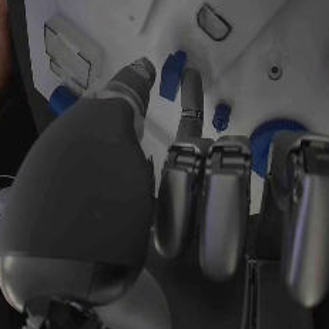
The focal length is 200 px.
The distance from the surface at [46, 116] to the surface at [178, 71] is 358 millimeters.
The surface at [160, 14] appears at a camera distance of 124 millimeters.
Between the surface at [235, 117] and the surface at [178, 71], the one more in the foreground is the surface at [178, 71].
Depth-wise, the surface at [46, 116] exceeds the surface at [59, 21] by 207 millimeters.
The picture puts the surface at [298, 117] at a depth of 131 millimeters.
